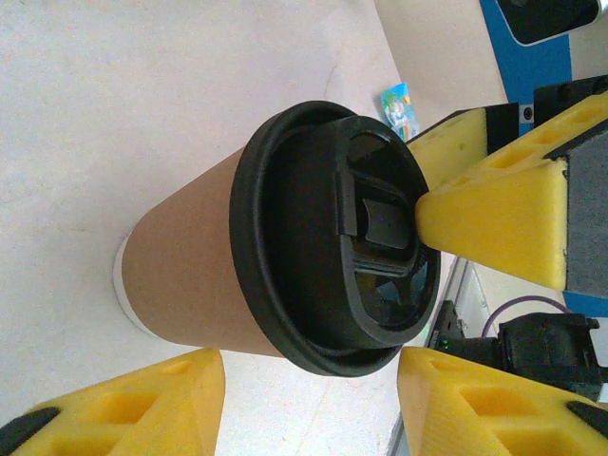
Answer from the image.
Sideways move to line up with the black lid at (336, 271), please.
0.5 cm right, approximately.
In the gripper's own coordinates, how far up or down is the black lid from its approach axis?
A correction of 2.8 cm up.
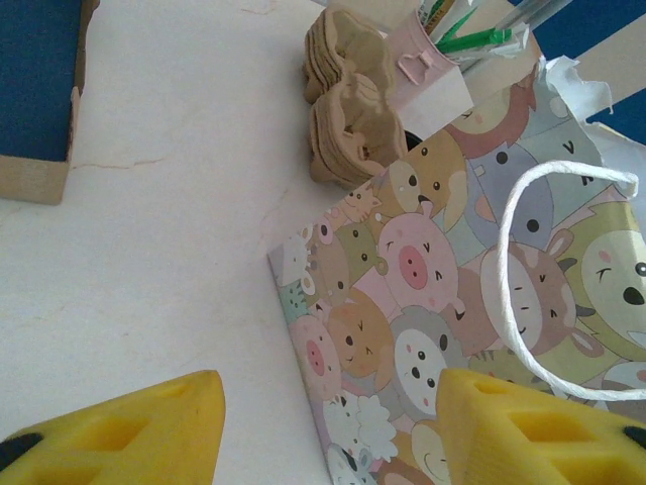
Sideways move to line up with the cardboard box at (27, 179), please.
18.4 cm left, approximately.
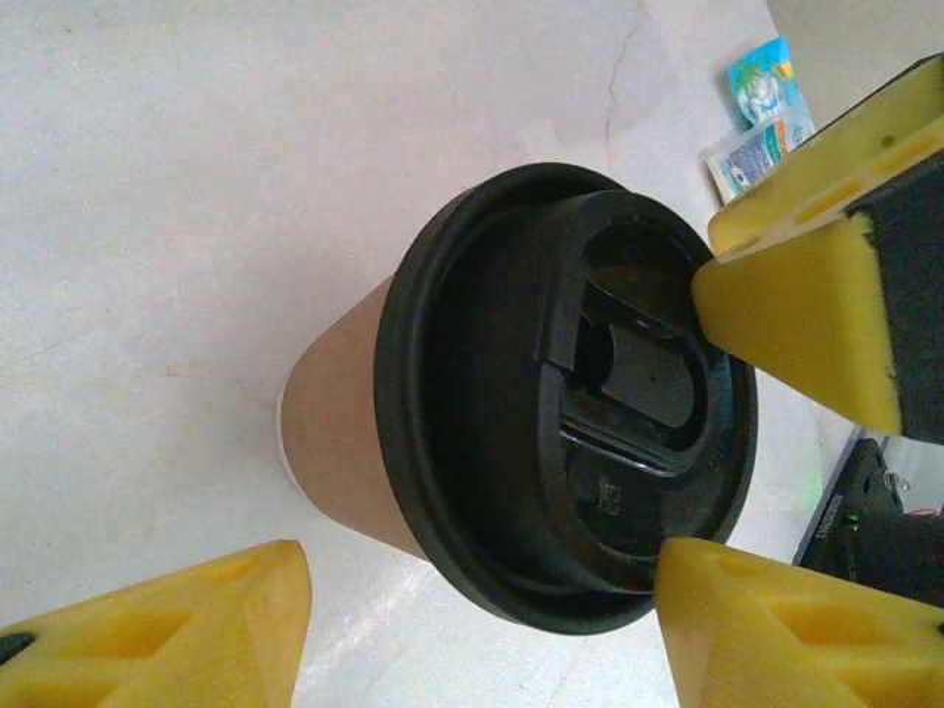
Sideways move to line up with the black lid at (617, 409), please.
2.2 cm right, approximately.
